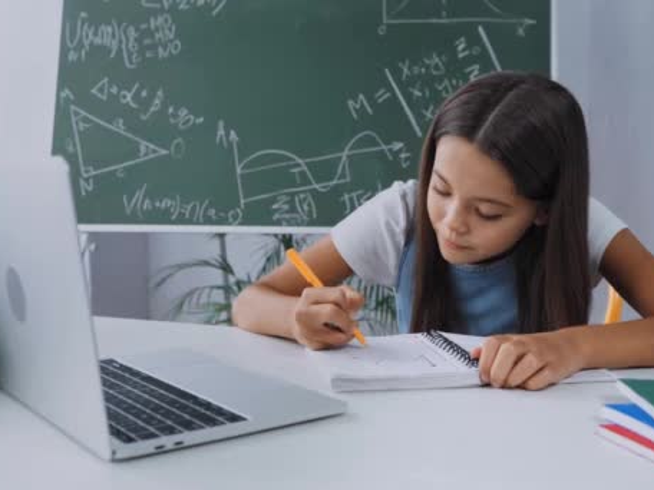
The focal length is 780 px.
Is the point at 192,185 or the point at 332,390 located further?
the point at 192,185

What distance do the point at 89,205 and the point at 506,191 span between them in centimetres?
155

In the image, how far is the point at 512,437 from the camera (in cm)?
69

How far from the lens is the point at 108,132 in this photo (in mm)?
2370

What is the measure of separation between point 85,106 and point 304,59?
721mm

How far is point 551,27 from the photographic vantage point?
1.99m

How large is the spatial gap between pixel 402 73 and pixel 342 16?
0.78 feet

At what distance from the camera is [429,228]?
1.35 meters

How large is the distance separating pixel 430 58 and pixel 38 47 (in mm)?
1359

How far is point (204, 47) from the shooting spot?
2.27 metres

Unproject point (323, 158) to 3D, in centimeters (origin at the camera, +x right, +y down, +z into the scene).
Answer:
(-1, -24, 216)

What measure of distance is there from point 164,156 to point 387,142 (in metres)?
0.67

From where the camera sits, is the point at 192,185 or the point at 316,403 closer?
the point at 316,403

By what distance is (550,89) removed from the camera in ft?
4.07

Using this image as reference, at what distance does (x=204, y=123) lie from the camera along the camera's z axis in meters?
2.26

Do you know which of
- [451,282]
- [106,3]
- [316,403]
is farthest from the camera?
[106,3]

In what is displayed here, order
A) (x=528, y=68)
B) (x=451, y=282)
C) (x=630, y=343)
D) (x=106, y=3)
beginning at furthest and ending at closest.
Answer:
1. (x=106, y=3)
2. (x=528, y=68)
3. (x=451, y=282)
4. (x=630, y=343)

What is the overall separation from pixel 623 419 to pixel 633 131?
154cm

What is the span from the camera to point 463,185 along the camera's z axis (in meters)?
1.16

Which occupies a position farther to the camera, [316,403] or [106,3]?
[106,3]

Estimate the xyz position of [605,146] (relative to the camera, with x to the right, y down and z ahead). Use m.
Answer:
(0.74, -0.26, 2.08)

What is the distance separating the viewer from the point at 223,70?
7.39ft

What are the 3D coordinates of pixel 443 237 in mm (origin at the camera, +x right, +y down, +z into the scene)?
(180, -12, 1203)
